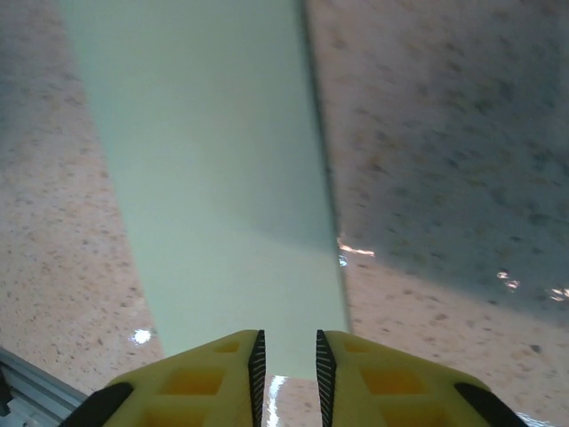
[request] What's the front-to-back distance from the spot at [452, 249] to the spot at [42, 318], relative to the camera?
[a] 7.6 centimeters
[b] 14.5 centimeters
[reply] b
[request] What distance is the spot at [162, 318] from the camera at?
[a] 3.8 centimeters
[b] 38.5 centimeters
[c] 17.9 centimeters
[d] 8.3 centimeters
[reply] c
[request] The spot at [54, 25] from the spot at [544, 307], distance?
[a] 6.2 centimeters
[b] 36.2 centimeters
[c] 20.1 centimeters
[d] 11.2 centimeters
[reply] c
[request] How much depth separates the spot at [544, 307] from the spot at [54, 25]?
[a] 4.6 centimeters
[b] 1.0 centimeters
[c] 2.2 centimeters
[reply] a
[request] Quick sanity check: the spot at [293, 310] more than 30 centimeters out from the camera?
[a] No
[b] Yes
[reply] a
